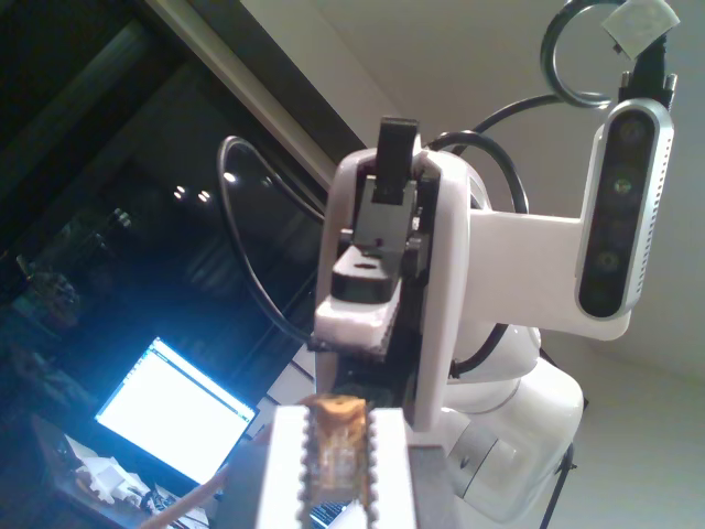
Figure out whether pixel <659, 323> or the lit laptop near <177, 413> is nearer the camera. the lit laptop near <177, 413>
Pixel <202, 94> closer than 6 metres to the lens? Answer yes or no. yes
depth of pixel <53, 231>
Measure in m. 2.28 metres
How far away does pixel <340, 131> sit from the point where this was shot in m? 2.50 metres
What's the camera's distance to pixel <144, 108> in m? 2.38 metres
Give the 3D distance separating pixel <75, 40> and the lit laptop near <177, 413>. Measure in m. 1.27 metres
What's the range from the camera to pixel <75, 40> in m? 2.24 metres
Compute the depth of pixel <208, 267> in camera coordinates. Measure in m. 2.50 metres
